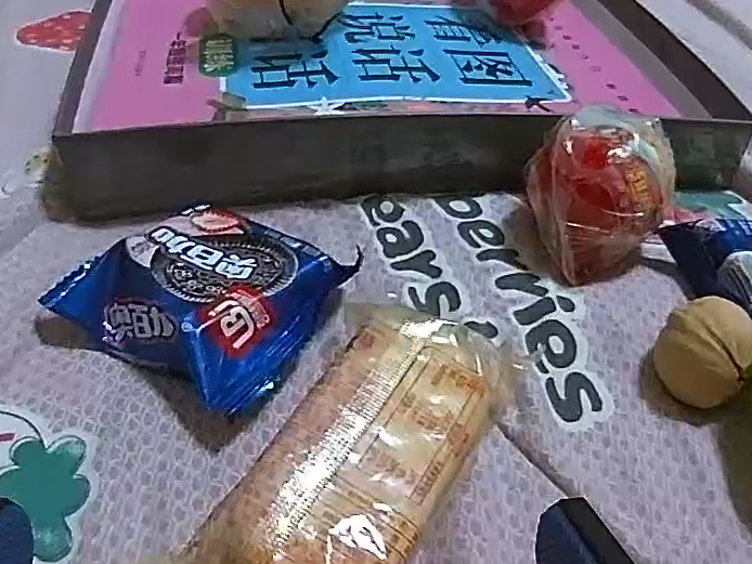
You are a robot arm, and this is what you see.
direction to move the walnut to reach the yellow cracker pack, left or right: left
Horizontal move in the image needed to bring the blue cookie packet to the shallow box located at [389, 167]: right.
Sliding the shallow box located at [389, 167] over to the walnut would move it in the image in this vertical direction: down.
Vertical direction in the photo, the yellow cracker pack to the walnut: up.
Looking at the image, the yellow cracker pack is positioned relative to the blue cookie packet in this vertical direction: down.
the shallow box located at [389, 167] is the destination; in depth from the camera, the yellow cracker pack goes farther
